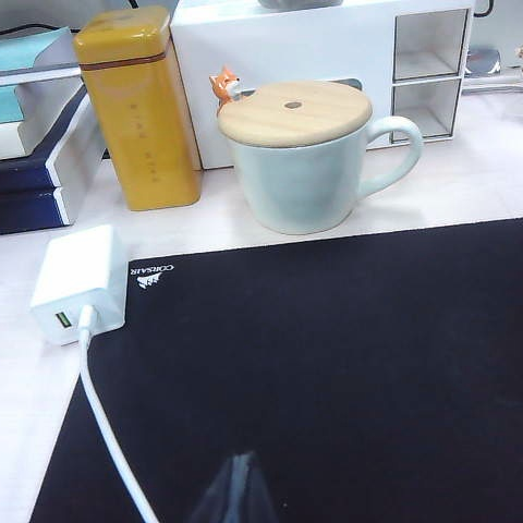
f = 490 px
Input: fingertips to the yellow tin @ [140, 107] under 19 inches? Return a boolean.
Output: True
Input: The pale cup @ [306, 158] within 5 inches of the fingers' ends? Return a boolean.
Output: False
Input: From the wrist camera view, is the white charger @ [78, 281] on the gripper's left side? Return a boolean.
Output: True
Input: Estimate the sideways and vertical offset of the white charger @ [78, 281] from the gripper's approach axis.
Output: 4.5 inches left, 3.1 inches down
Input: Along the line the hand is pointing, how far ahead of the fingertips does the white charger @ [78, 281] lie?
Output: 6.9 inches
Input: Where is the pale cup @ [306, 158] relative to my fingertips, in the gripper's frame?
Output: 0.7 inches right, 1.0 inches down, 9.3 inches forward
